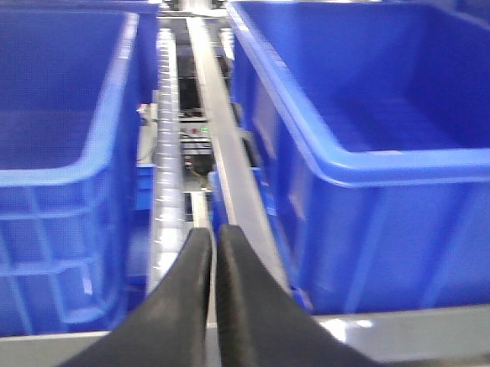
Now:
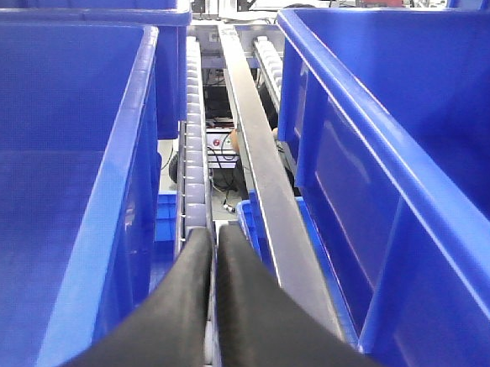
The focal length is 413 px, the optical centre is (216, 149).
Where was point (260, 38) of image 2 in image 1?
[224, 29]
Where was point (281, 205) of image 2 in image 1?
[223, 134]
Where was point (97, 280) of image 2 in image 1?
[109, 128]
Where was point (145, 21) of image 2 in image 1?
[125, 9]
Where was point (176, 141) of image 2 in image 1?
[152, 107]
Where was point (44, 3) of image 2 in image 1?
out of view
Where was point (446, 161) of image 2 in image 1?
[356, 116]
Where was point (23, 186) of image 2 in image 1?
[35, 135]
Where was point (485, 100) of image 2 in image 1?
[388, 71]
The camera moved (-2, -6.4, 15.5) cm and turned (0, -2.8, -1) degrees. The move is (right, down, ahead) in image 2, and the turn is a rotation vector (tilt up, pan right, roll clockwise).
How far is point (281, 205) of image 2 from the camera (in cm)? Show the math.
Same point in image 1: (223, 134)
Lens distortion: small
Corrected for the turn = (223, 134) rotated by (0, 2.8, 1) degrees = (243, 134)
Shift in y = 134 - 205 = -71 px
Pixels from centre = 134 - 149 = -15 px
Depth = (focal length * move down - pixels from centre * move ahead) / shift = (413 * (-6.4) - (-15) * 15.5) / (-71) = (-2643.2 - (-232.5)) / (-71) = -2410.7 / (-71) = 34.0 cm
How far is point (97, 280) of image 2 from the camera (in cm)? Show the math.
Same point in image 1: (109, 128)
Lens distortion: small
Corrected for the turn = (109, 128) rotated by (0, 2.8, 1) degrees = (131, 127)
Shift in y = 127 - 280 = -153 px
Pixels from centre = 127 - 149 = -22 px
Depth = (focal length * move down - pixels from centre * move ahead) / shift = (413 * (-6.4) - (-22) * 15.5) / (-153) = (-2643.2 - (-341)) / (-153) = -2302.2 / (-153) = 15.0 cm
